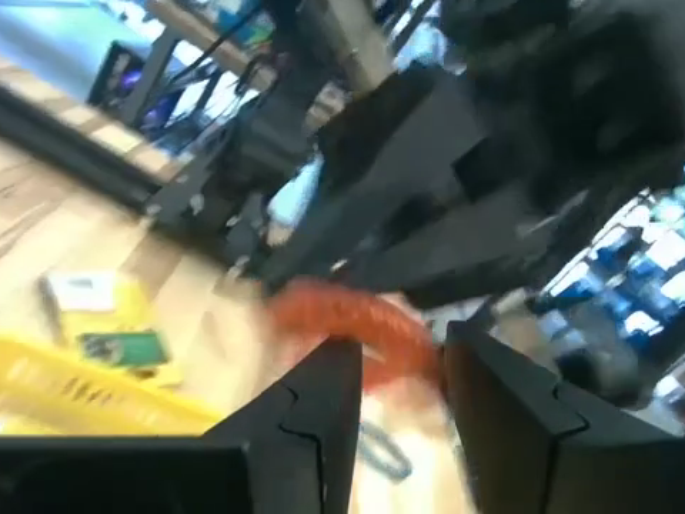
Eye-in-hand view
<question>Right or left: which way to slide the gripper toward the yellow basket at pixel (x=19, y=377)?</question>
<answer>Left</answer>
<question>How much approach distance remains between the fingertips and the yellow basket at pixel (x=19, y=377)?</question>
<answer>Roughly 0.118 meters</answer>
